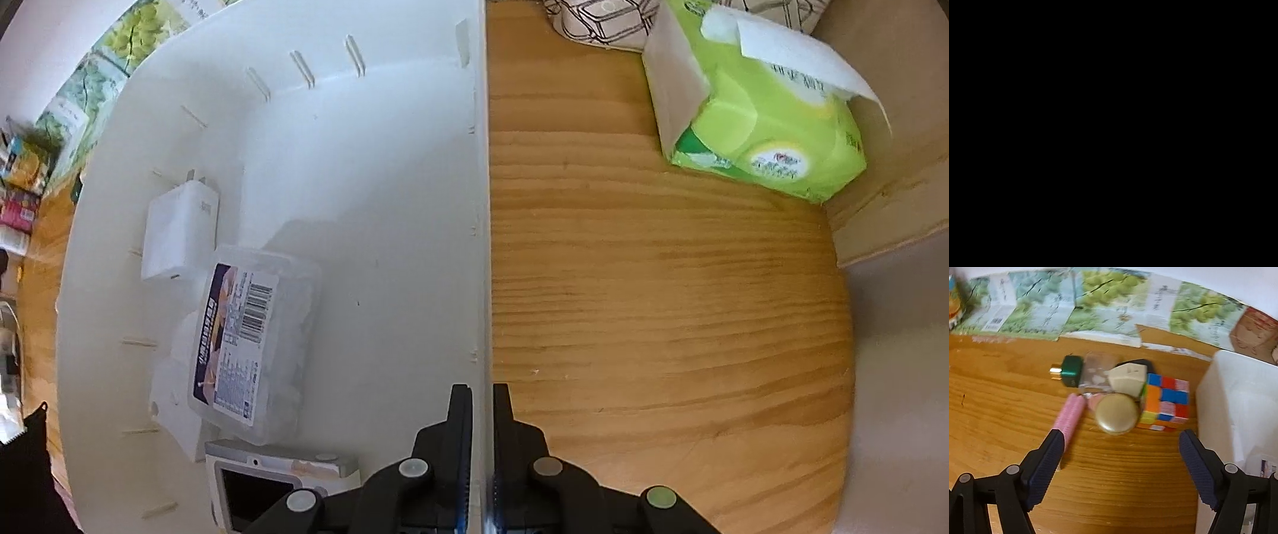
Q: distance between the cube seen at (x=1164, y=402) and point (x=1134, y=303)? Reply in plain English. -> It's about 9.6 inches.
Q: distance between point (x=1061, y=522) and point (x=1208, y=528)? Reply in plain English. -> It's about 6.9 inches.
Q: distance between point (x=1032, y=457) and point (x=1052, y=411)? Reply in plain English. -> It's about 7.1 inches.
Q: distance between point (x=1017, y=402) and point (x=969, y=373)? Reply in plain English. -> It's about 5.5 inches.
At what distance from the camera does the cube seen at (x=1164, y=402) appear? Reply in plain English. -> 8.4 inches or so.
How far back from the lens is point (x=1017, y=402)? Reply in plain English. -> The depth is 10.2 inches.
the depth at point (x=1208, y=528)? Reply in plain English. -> Looks like 6.1 inches.
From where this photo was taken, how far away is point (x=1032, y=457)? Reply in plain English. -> Maybe 3.3 inches.
